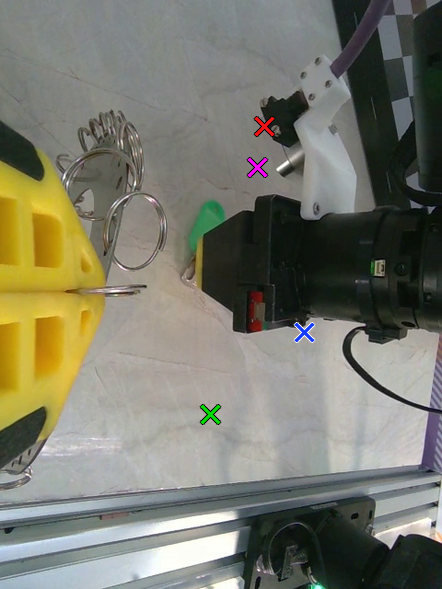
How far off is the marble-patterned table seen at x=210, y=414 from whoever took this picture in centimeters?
28.9 centimeters.
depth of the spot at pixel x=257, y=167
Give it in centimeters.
31.2 centimeters.
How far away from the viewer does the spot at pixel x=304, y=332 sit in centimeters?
35.6 centimeters.
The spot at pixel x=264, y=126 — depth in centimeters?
31.3 centimeters.
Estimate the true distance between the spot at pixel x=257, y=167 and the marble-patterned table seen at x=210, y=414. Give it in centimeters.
21.1 centimeters.
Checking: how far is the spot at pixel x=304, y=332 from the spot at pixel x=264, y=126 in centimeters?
19.5 centimeters.
